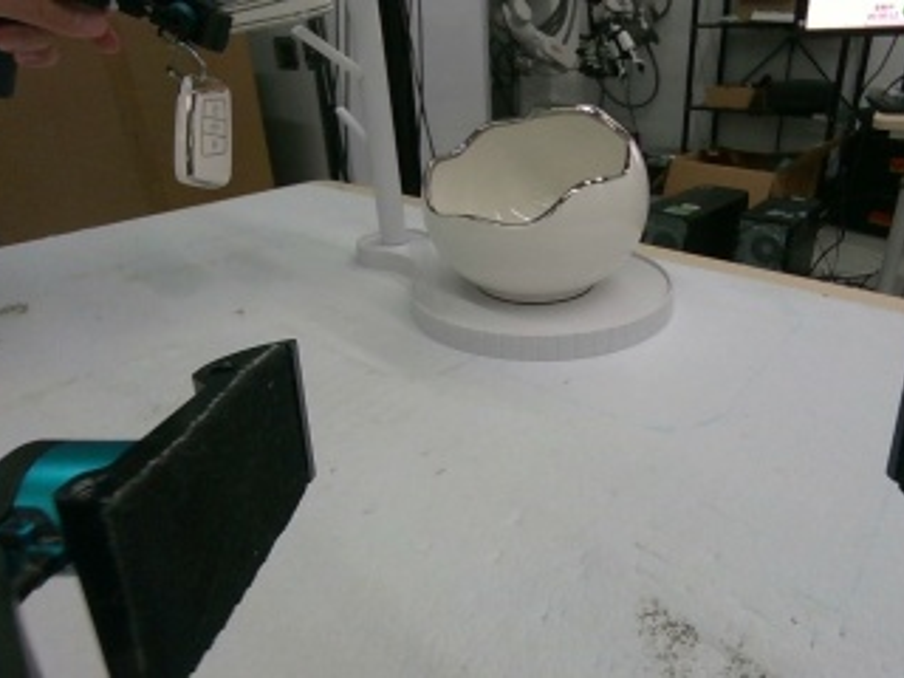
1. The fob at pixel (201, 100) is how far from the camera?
35.0 centimetres.
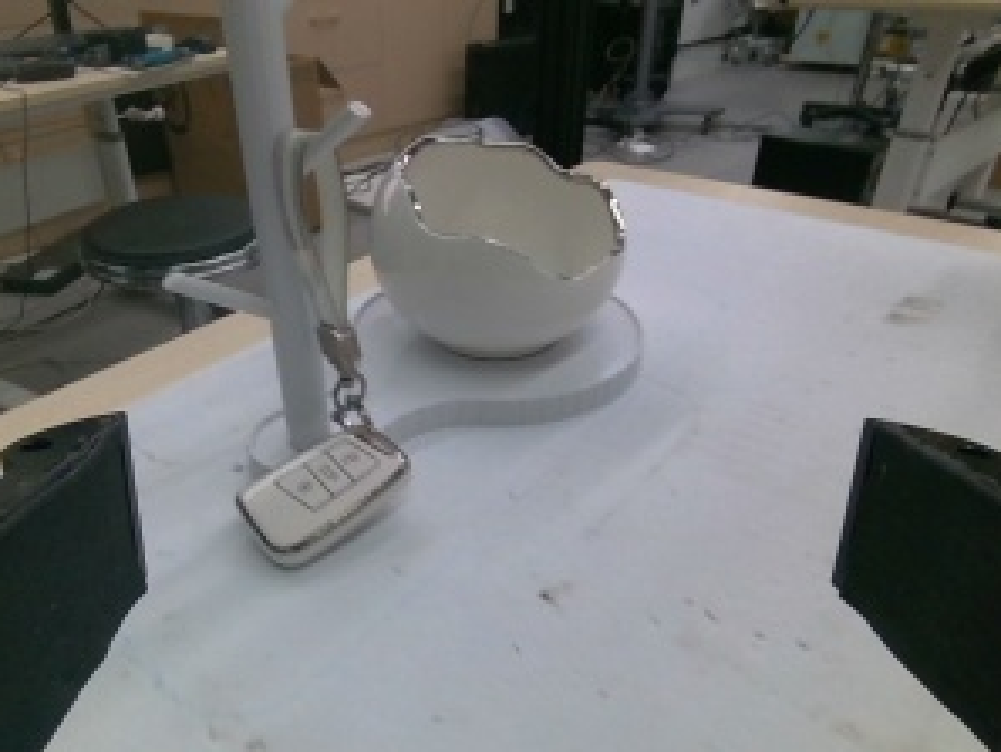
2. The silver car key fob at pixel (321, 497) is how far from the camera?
30.4 centimetres.
